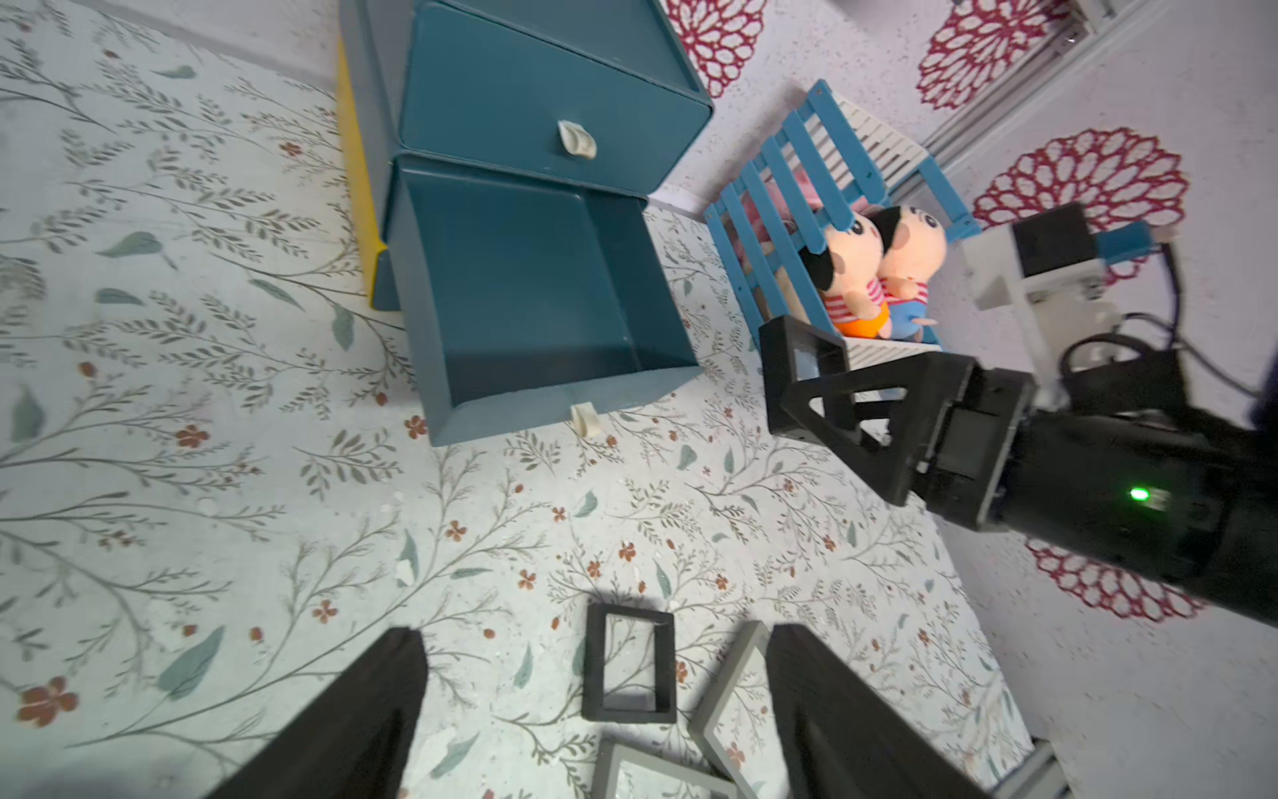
End to end, the drawer located at (494,84) spans about 17.4 cm.
